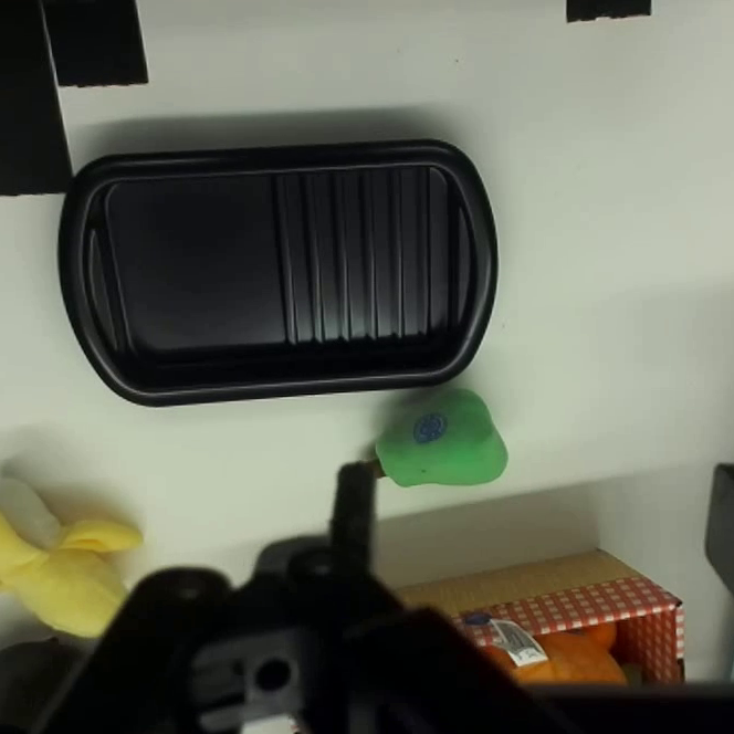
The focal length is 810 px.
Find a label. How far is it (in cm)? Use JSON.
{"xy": [515, 642], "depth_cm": 51.0}
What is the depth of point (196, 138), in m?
0.469
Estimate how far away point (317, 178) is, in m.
0.476
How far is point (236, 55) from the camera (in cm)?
45.3
